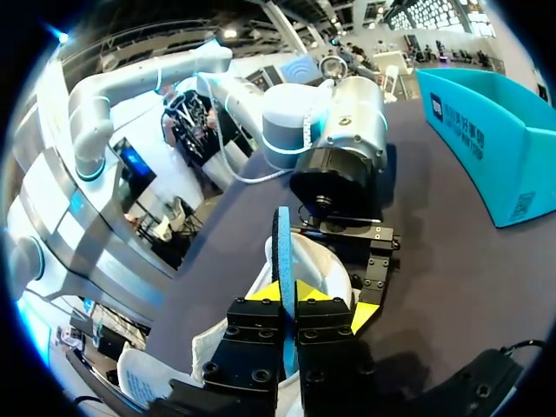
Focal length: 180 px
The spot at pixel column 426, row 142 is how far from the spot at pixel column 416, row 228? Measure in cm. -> Straight line: 22.8 centimeters.
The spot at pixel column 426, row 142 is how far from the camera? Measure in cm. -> It's about 28.7 centimeters away.
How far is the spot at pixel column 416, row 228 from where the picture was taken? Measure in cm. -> 19.7 centimeters, roughly.
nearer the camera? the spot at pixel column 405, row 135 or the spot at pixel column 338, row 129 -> It looks like the spot at pixel column 338, row 129 is nearer.
